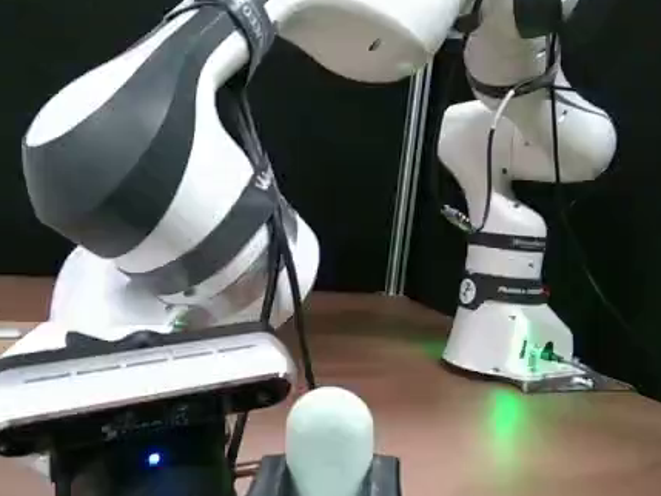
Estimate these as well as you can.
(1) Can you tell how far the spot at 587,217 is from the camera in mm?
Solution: 917 millimetres
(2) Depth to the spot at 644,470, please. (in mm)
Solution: 537 millimetres
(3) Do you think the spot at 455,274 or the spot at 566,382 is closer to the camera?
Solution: The spot at 566,382
